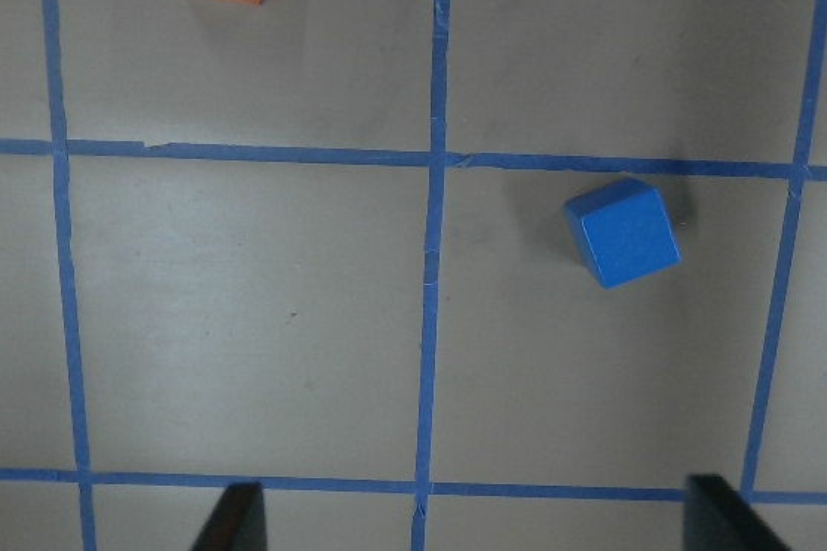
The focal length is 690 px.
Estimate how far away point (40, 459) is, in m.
0.497
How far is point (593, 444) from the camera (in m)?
0.495
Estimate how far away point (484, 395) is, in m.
0.486
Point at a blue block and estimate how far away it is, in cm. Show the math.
Pixel: (618, 222)
Endpoints: (606, 185), (639, 276)
Size in pixels = √((639 − 606)² + (276 − 185)²) = 97 px
Real size ≈ 6.3 cm
Depth = focal length × real size / size in pixels = 690 × 6.3 / 97 = 44.8 cm
